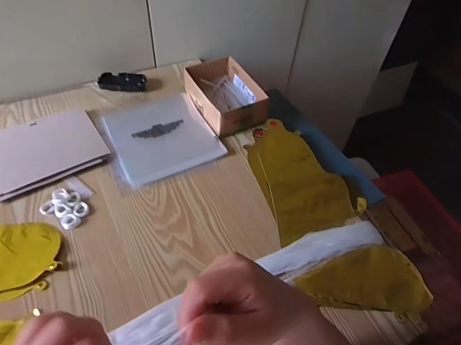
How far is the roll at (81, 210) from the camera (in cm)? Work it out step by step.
Edge pixels: (81, 200), (81, 218)
True size ≈ 3.0 cm
Apparent size = 218 − 200 = 18 px
Focal length ≈ 330 px
Depth = focal length × true size ÷ apparent size = 330 × 3.0 ÷ 18 = 55.0 cm
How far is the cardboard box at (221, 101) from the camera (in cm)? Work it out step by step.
Edge pixels: (202, 63), (251, 127)
True size ≈ 18.4 cm
Apparent size = √((251 − 202)² + (127 − 63)²) = 81 px
Depth = focal length × true size ÷ apparent size = 330 × 18.4 ÷ 81 = 75.0 cm
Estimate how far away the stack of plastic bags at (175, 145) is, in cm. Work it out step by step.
Edge pixels: (115, 153), (205, 121)
True size ≈ 20.4 cm
Apparent size = √((205 − 115)² + (153 − 121)²) = 96 px
Depth = focal length × true size ÷ apparent size = 330 × 20.4 ÷ 96 = 70.1 cm
